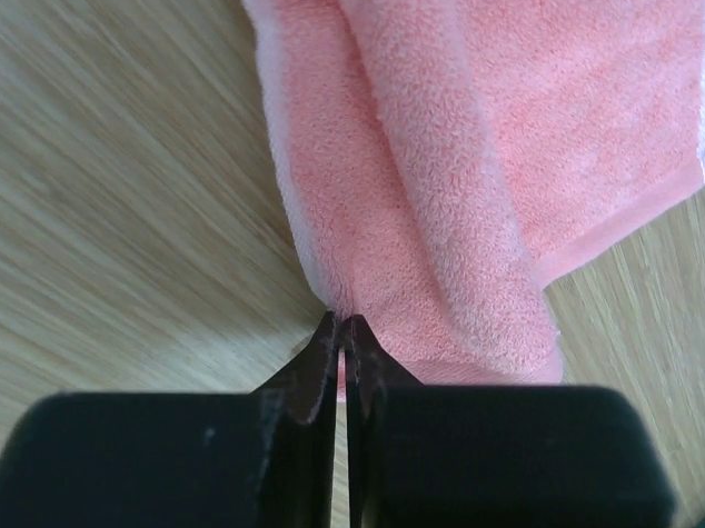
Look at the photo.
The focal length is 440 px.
Measured from the camera, the farther of the surface at column 644, row 298 and the surface at column 472, row 89 is the surface at column 644, row 298.
In camera coordinates, the surface at column 437, row 143 has a depth of 13 cm.
The surface at column 540, row 233 sits 17 cm from the camera.
From the lens, the surface at column 23, row 80 is about 10 cm away.
The surface at column 597, row 18 sits 14 cm from the camera.
Straight-line distance, the surface at column 644, row 298 to the surface at column 305, row 359: 21 cm.
Looking through the camera, the surface at column 305, row 359 is about 10 cm away.
